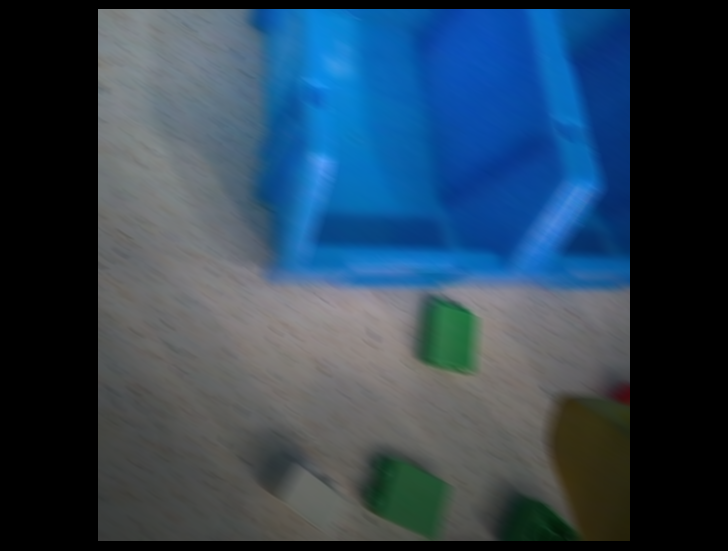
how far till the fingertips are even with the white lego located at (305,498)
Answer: 3.4 inches
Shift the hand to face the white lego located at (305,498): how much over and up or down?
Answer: Left by 0.1 inches, down by 5.8 inches
